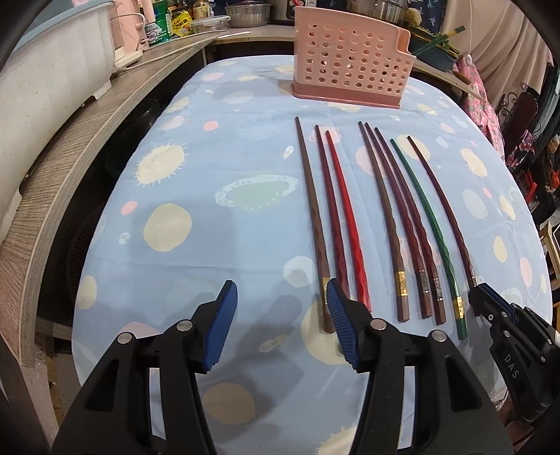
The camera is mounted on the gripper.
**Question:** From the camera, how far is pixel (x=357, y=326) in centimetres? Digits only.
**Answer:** 7.7

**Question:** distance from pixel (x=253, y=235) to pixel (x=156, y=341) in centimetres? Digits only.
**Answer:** 11.0

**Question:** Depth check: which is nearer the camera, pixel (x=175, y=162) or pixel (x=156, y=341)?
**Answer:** pixel (x=156, y=341)

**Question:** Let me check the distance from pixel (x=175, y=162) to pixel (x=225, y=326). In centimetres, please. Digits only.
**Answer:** 18.8

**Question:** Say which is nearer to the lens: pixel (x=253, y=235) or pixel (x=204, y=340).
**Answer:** pixel (x=204, y=340)

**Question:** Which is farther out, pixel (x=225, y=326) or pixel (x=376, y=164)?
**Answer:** pixel (x=376, y=164)

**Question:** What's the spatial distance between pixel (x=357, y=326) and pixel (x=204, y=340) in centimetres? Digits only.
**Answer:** 6.1

